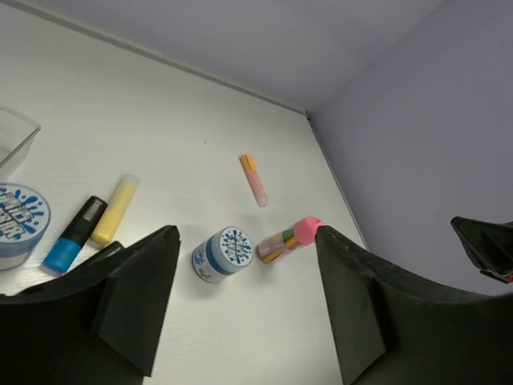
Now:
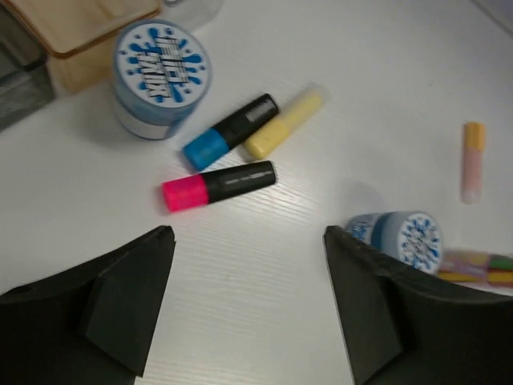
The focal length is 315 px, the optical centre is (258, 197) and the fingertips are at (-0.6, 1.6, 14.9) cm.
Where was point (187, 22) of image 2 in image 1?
[5, 174]
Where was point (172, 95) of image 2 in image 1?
[25, 230]
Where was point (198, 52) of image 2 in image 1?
[32, 194]
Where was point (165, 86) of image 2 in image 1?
[17, 226]
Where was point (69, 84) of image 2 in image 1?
out of view
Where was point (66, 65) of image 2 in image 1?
out of view
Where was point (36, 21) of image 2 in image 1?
out of view
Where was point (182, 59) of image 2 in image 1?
[21, 204]
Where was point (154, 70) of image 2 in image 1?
[4, 219]
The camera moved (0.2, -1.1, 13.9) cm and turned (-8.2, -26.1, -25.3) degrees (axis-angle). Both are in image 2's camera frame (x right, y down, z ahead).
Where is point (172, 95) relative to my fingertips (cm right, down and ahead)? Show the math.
Same point in image 1: (25, 230)
Lens distortion: small, but there's too little parallax to triangulate reliably
Estimated depth ≈ 20.3 cm
Right of the camera = (x - centre x) × depth / focal length = (172 - 258) × 20.3 / 315 = -5.5 cm
Down from the camera = (y - centre y) × depth / focal length = (95 - 197) × 20.3 / 315 = -6.6 cm
From the fingertips = (right, down, depth) - fingertips = (-5.5, -6.6, 20.3) - (-0.6, 1.6, 14.9) = (-4.9, -8.2, 5.4) cm
Would the fingertips close on that exact spot? no
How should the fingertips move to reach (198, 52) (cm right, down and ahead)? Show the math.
Same point in image 1: (32, 194)
Lens distortion: small
Corrected for the turn = (32, 194) rotated by (8.2, 26.1, 25.3) degrees = (226, 99)
Shift in y = 99 - 52 = 47 px
Pixels from centre = 99 - 197 = -98 px
Depth = (focal length × move down - pixels from centre × move ahead) / shift = (315 × (-1.1) - (-98) × 13.9) / 47 = (-346.5 - (-1362.2)) / 47 = 1015.7 / 47 = 21.6 cm
Right of the camera = (x - centre x) × depth / focal length = (198 - 258) × 21.6 / 315 = -4.1 cm
Down from the camera = (y - centre y) × depth / focal length = (52 - 197) × 21.6 / 315 = -9.9 cm
From the fingertips = (right, down, depth) - fingertips = (-4.1, -9.9, 21.6) - (-0.6, 1.6, 14.9) = (-3.5, -11.5, 6.7) cm
Would the fingertips close on that exact spot? no
